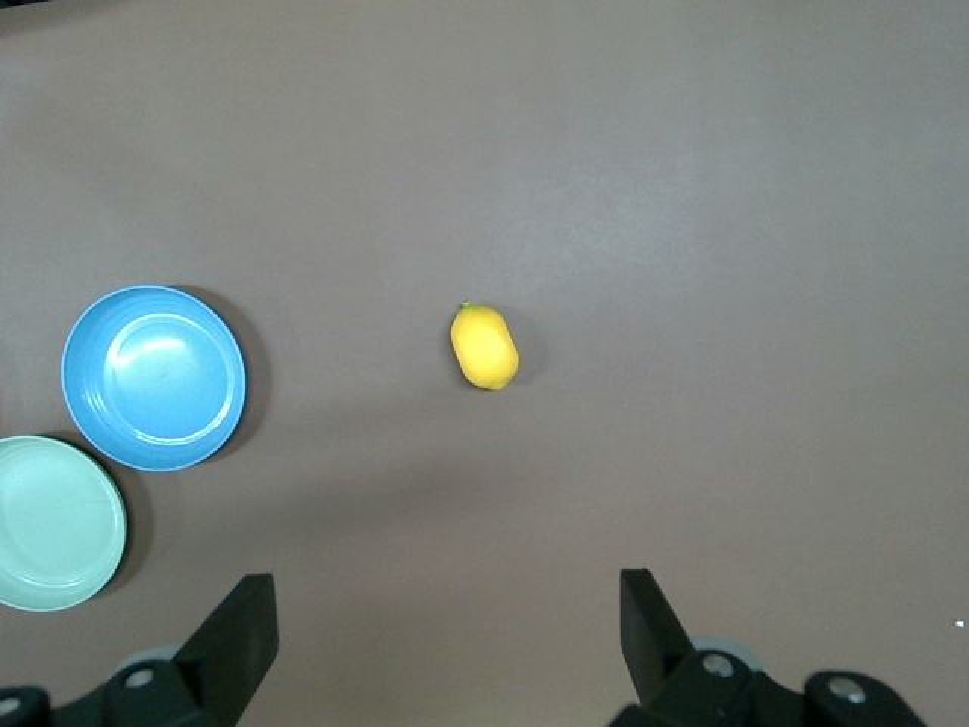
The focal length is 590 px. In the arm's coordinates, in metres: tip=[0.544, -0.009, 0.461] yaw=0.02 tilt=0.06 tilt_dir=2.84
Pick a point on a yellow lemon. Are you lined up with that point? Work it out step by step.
Yellow lemon: at (485, 346)
Where the gripper would land: (497, 385)
Error right in the picture: about -0.010 m
Error up in the picture: about 0.040 m
Picture right, in the arm's axes = (cos(yaw), sin(yaw)) = (cos(0.02), sin(0.02)) = (1.000, 0.020)
Picture up, in the arm's axes = (-sin(yaw), cos(yaw)) = (-0.020, 1.000)
Move = error right * picture right + error up * picture up = -0.010 * (1.000, 0.020) + 0.040 * (-0.020, 1.000) = (-0.011, 0.040) m
Goal = tip + move = (0.544, -0.009) + (-0.011, 0.040) = (0.533, 0.031) m
Distance to move = sqrt((-0.011)^2 + 0.040^2) = 0.041 m
Lined up (within 0.02 m)? 0.041 >= 0.02, so no
